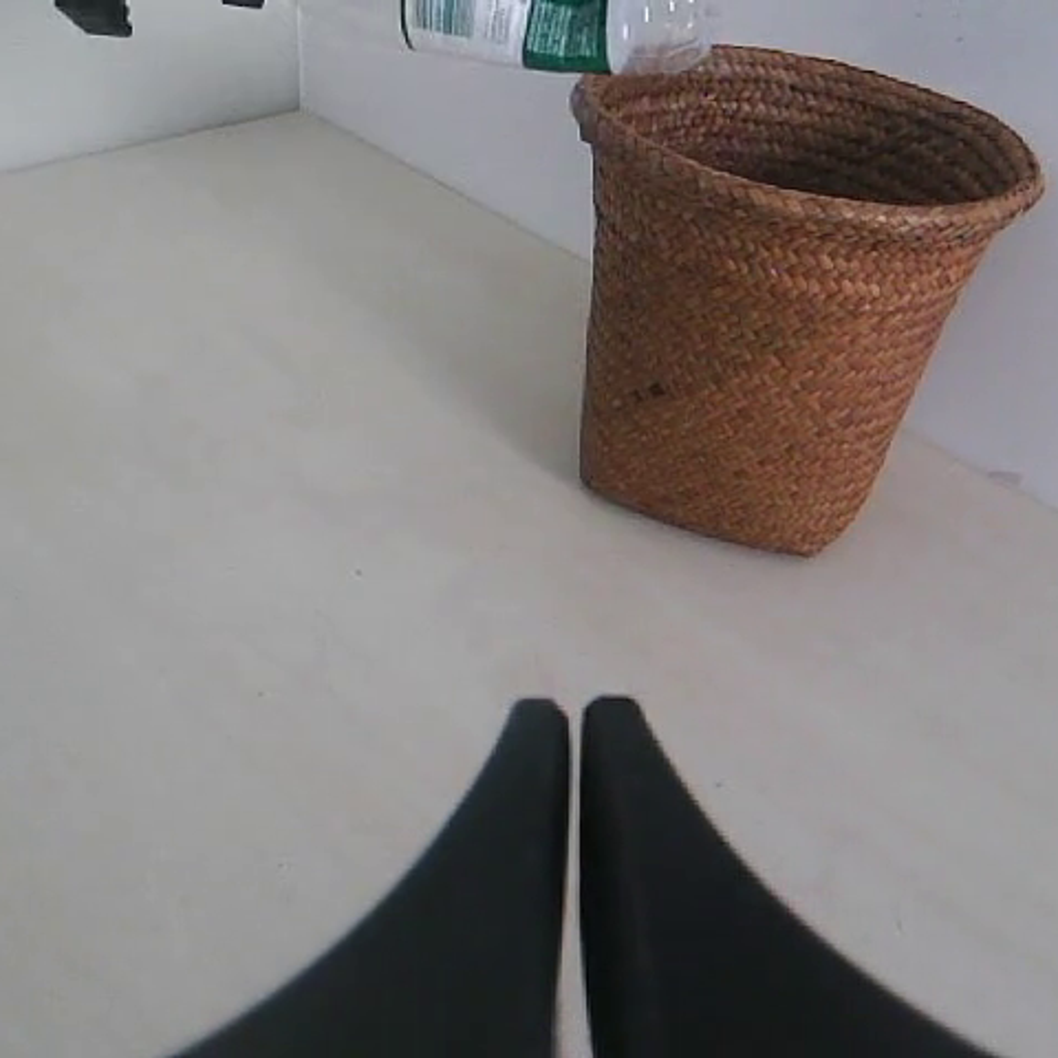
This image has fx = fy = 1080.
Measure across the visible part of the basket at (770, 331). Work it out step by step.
Actual size ≈ 30.7 cm
Edges: (670, 522), (835, 62)
Size in the image = √((835 − 670)² + (522 − 62)²) = 489 px
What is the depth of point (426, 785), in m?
0.511
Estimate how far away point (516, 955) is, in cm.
6.9
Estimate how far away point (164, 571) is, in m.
0.602
